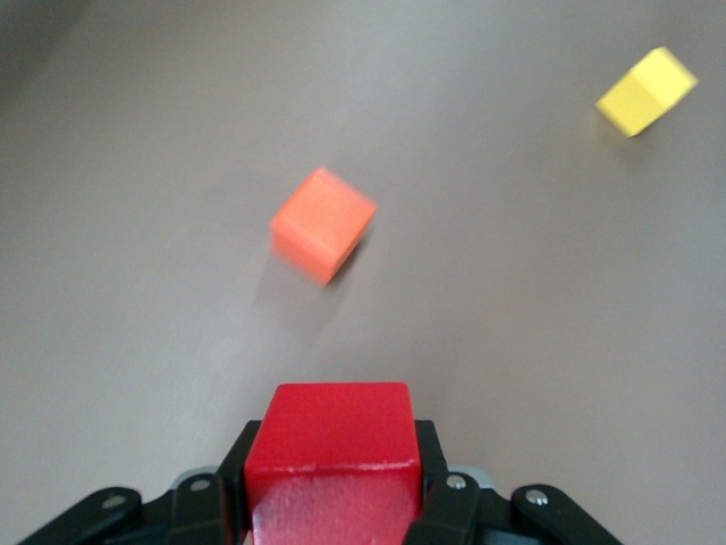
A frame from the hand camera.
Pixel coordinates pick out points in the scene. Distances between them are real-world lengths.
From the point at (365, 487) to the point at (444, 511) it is 3.0 centimeters.
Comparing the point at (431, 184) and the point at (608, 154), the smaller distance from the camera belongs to the point at (431, 184).
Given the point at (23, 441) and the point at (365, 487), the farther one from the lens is the point at (23, 441).
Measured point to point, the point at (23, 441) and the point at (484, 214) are 34.8 centimeters apart.
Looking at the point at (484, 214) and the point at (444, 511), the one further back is the point at (484, 214).
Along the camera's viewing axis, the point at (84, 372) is 26.4 centimeters out.
